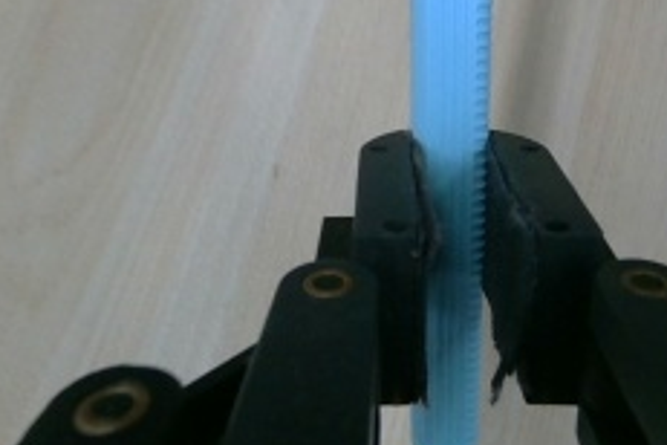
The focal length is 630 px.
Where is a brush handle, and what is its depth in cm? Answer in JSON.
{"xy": [451, 226], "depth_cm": 9.1}
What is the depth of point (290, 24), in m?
0.19
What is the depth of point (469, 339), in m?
0.10
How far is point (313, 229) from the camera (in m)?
0.17
